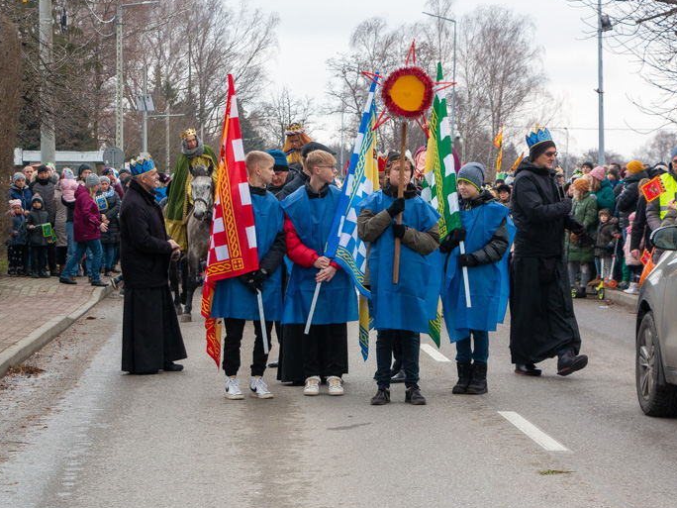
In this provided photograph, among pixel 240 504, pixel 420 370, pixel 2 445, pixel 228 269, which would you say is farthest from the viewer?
pixel 420 370

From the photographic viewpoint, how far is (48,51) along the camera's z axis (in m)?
24.8

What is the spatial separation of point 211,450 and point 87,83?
29.2 m

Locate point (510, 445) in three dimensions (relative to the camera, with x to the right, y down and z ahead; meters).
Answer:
(1.12, 1.24, 7.40)

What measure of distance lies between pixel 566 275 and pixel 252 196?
321 centimetres

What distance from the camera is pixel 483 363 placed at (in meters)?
9.71

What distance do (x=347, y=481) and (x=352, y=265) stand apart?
3070 millimetres

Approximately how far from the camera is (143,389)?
33.1 ft

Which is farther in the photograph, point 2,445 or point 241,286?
point 241,286

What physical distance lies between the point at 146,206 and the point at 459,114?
207ft

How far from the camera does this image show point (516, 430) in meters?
7.93

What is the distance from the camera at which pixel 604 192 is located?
20.0 meters

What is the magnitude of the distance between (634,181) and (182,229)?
761 cm

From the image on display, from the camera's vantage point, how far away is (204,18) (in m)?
69.6

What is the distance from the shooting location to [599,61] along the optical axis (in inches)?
1358

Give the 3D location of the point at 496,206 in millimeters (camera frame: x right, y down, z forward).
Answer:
(1359, -409, 9804)

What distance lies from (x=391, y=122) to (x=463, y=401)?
57151mm

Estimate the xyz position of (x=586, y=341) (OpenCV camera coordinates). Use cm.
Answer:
(305, 107, 1399)

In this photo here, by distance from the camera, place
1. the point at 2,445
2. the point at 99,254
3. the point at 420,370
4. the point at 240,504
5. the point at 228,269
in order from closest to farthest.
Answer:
the point at 240,504 → the point at 2,445 → the point at 228,269 → the point at 420,370 → the point at 99,254

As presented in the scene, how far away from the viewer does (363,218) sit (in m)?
8.93

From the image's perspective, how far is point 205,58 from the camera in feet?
230

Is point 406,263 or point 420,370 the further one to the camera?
point 420,370
